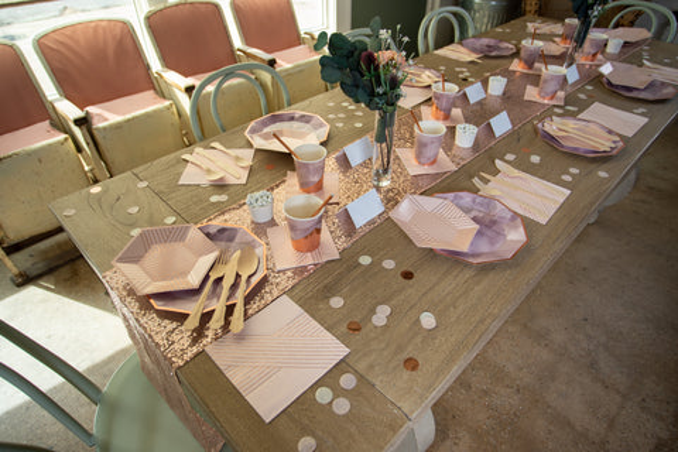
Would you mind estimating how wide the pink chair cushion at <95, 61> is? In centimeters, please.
43.2cm
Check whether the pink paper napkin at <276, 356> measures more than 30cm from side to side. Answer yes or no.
No
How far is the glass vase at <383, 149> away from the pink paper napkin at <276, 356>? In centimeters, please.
50.0cm
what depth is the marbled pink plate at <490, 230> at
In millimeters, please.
870mm
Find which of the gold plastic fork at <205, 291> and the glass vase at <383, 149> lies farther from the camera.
The glass vase
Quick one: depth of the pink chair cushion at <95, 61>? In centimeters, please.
178.5cm
